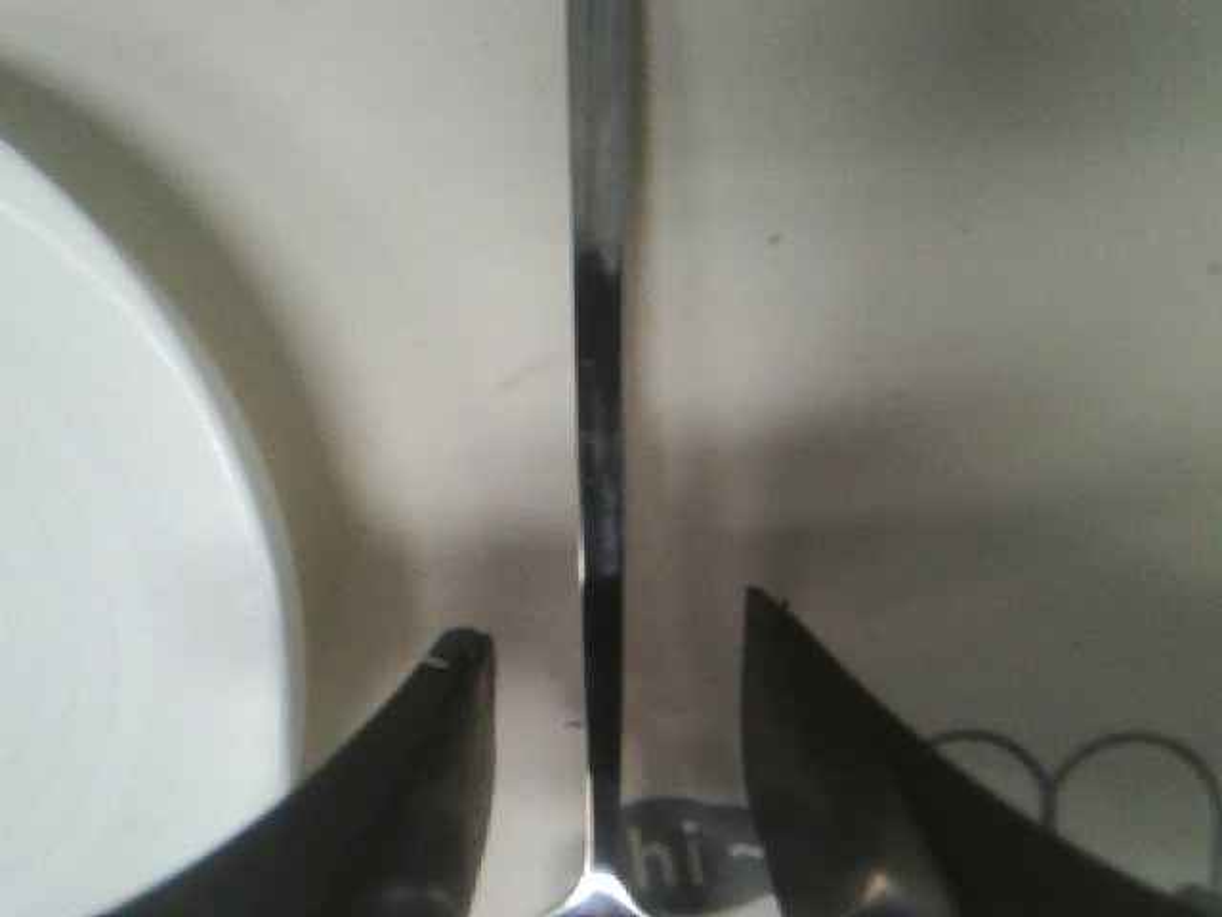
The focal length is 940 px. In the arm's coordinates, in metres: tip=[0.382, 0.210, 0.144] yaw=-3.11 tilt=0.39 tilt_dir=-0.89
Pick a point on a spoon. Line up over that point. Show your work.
Spoon: pixel (608, 180)
Where the gripper would land: (666, 642)
Error right in the image ≈ -0.007 m
Error up in the image ≈ 0.067 m
Image right, in the arm's axes = (cos(yaw), sin(yaw)) = (cos(-3.11), sin(-3.11)) = (-1.000, -0.032)
Image up, in the arm's axes = (-sin(yaw), cos(yaw)) = (0.032, -1.000)
Move = error right · image right + error up · image up = -0.007 · (-1.000, -0.032) + 0.067 · (0.032, -1.000) = (0.009, -0.067) m
Target = tip + move = (0.382, 0.210) + (0.009, -0.067) = (0.391, 0.143) m
Distance to move = √(0.009² + (-0.067)²) = 0.068 m
Lined up before moving (within 0.02 m)? 0.068 ≥ 0.02, so no
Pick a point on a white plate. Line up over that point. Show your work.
White plate: pixel (146, 600)
Where the gripper would land: (666, 642)
Error right in the image ≈ -0.082 m
Error up in the image ≈ 0.006 m
Image right, in the arm's axes = (cos(yaw), sin(yaw)) = (cos(-3.11), sin(-3.11)) = (-1.000, -0.032)
Image up, in the arm's axes = (-sin(yaw), cos(yaw)) = (0.032, -1.000)
Move = error right · image right + error up · image up = -0.082 · (-1.000, -0.032) + 0.006 · (0.032, -1.000) = (0.082, -0.003) m
Target = tip + move = (0.382, 0.210) + (0.082, -0.003) = (0.464, 0.207) m
Distance to move = √(0.082² + (-0.003)²) = 0.082 m
Lined up before moving (within 0.02 m)? 0.082 ≥ 0.02, so no
